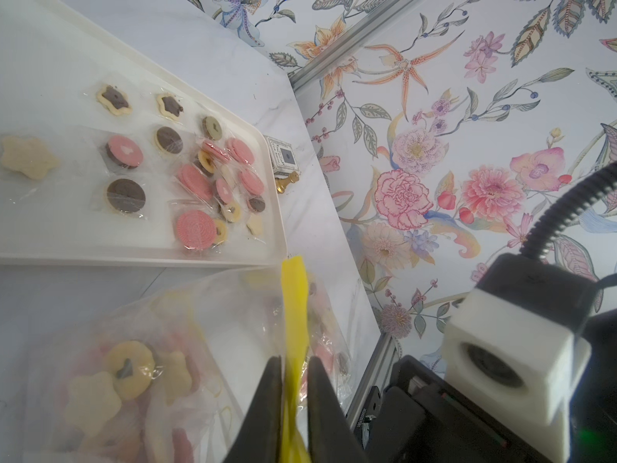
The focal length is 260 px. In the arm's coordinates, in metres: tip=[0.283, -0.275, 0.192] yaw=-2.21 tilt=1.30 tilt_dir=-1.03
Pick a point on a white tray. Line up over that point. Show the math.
White tray: at (31, 56)
Spot straight below the gripper: (92, 400)
Gap right in the image ≈ -0.141 m
Gap up in the image ≈ 0.218 m
Image right, in the arm's axes = (cos(yaw), sin(yaw)) = (cos(-2.21), sin(-2.21)) = (-0.597, -0.803)
Image up, in the arm's axes = (-sin(yaw), cos(yaw)) = (0.803, -0.597)
Move = gap right * image right + gap up * image up = -0.141 * (-0.597, -0.803) + 0.218 * (0.803, -0.597) = (0.259, -0.017) m
New position = tip + move = (0.283, -0.275) + (0.259, -0.017) = (0.542, -0.292) m
Distance to move = sqrt(0.259^2 + (-0.017)^2) = 0.260 m
Lined up to begin with (within 0.02 m)? 0.260 >= 0.02, so no
